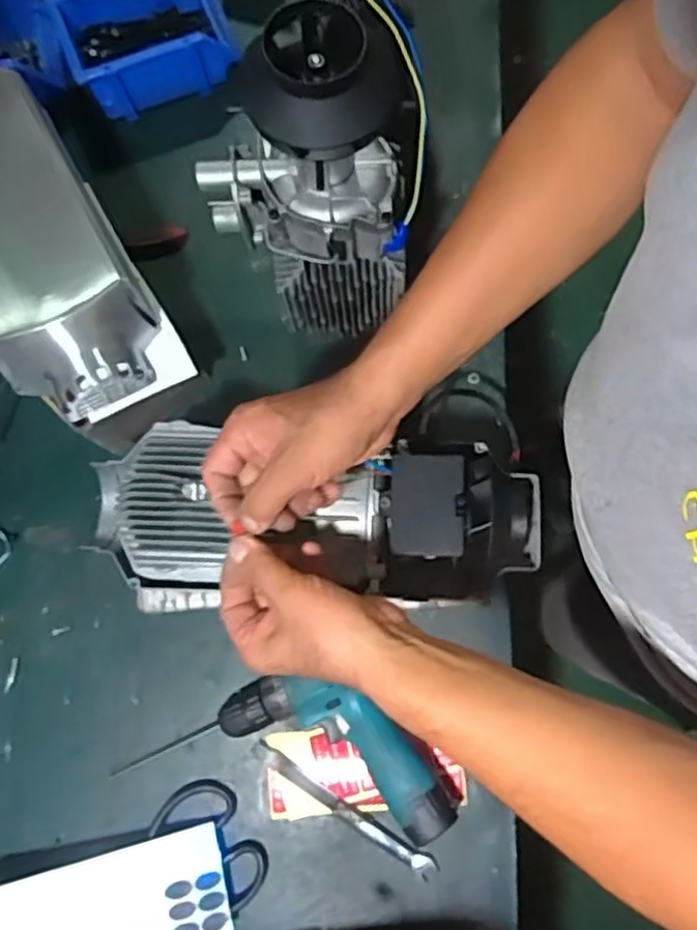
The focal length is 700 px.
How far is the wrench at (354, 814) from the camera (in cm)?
67.0
